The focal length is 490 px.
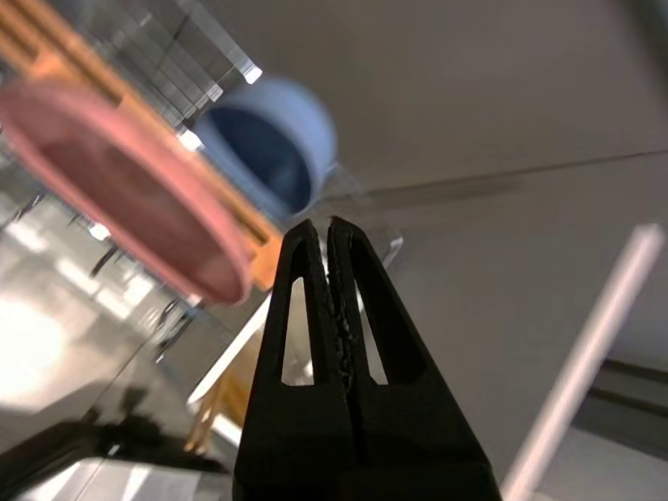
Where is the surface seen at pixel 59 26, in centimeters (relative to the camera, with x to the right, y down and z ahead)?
(-23.6, -19.4, 39.9)

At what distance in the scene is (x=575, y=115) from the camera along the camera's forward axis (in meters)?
0.362

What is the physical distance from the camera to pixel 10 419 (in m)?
0.709

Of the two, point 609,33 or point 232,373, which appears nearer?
point 609,33

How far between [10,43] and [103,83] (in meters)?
0.077

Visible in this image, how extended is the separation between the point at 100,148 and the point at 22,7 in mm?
151

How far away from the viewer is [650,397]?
59.4 centimetres

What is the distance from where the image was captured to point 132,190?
0.382 metres

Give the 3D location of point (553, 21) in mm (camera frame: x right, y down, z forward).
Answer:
(135, -141, 314)

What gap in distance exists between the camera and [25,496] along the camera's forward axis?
1.978 ft

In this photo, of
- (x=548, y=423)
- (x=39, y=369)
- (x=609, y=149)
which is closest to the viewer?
(x=548, y=423)

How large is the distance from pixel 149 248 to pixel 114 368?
474mm

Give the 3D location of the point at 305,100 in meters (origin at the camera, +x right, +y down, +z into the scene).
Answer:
(-0.025, -0.129, 0.418)

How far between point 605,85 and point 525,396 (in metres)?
0.206

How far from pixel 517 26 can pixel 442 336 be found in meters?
0.220

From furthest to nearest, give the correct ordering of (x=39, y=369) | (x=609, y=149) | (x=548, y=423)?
(x=39, y=369) > (x=609, y=149) > (x=548, y=423)

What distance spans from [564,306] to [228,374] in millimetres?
270

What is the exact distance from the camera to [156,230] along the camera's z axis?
0.398 m

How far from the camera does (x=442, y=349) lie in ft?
1.199

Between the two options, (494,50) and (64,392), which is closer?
(494,50)

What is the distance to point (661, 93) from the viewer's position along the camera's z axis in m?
0.313

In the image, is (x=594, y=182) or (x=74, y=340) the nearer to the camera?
(x=594, y=182)

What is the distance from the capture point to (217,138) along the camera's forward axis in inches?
17.09
